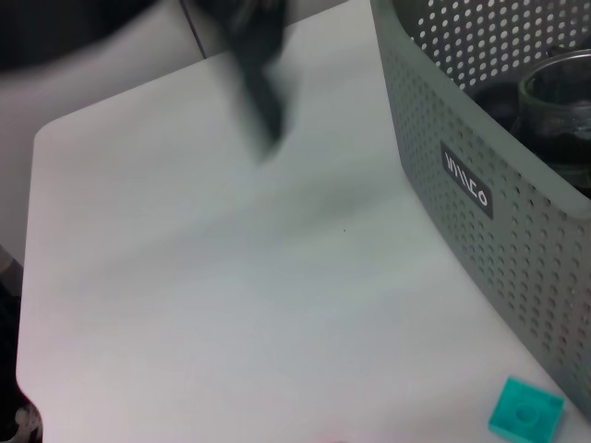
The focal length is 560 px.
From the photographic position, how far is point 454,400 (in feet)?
1.096

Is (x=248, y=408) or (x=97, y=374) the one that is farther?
(x=97, y=374)

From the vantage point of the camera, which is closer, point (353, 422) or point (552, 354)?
point (552, 354)

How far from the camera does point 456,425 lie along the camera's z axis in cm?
32.4

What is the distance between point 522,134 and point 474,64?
0.377 feet

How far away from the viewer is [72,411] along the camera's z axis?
401mm

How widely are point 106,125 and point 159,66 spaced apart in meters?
0.136

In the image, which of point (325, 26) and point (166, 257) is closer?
point (166, 257)

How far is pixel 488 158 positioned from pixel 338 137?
0.903ft

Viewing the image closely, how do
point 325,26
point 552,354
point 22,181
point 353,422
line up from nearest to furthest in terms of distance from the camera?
point 552,354, point 353,422, point 325,26, point 22,181

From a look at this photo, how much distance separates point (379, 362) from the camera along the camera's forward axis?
1.192ft

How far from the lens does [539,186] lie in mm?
226

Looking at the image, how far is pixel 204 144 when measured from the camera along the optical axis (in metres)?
0.589

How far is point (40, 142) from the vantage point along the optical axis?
684mm

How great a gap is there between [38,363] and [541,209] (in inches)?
15.14

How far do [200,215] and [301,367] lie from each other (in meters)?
0.195

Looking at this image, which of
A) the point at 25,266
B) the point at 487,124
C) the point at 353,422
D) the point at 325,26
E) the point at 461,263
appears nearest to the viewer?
the point at 487,124

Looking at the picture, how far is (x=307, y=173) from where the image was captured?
1.682ft

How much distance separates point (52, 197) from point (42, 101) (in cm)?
20.7

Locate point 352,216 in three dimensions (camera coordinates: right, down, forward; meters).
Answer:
(0.042, -0.006, 0.460)

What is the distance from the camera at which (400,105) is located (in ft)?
1.285

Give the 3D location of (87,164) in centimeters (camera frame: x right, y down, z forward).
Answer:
(-23.7, -6.6, 62.3)

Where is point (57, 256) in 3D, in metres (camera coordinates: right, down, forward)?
(-0.227, 0.030, 0.526)
